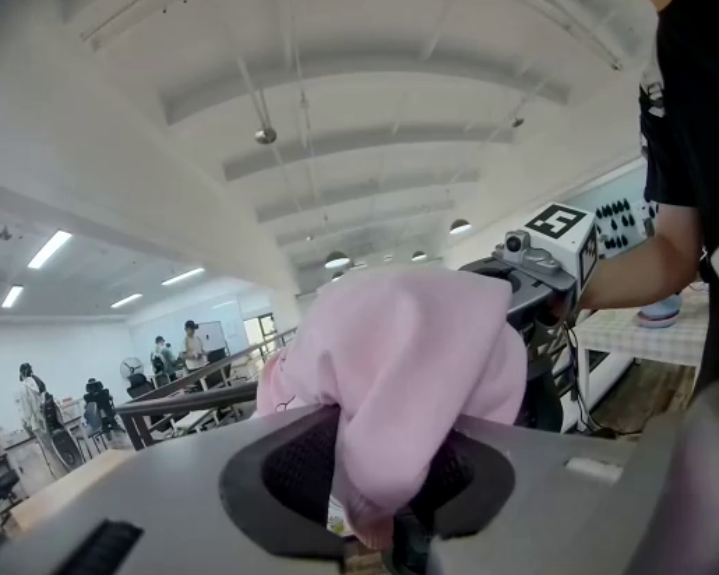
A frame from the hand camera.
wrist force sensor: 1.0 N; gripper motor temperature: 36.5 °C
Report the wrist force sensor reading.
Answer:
1.0 N
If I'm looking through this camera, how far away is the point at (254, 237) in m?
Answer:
4.4 m
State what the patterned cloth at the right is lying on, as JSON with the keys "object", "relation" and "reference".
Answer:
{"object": "patterned cloth", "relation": "on", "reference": "table"}
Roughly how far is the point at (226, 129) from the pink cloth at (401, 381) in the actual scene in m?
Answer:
3.5 m
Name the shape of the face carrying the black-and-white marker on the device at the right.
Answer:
roughly square
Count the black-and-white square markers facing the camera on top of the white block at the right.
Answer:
one
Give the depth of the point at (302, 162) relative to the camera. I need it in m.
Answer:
3.3 m
